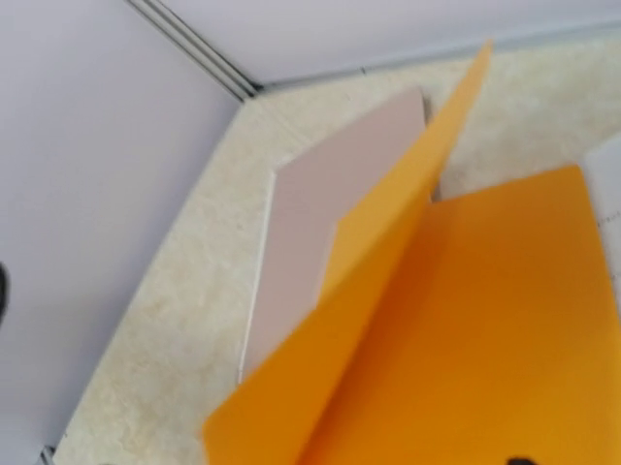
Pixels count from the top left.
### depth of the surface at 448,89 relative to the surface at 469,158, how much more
7 cm

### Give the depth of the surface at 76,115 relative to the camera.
74 cm

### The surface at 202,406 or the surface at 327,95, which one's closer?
The surface at 202,406

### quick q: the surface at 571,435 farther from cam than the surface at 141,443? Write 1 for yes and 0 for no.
0

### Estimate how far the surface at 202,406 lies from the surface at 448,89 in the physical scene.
45 cm

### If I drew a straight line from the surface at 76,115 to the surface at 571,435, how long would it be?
77 cm

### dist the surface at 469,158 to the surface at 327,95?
30 cm

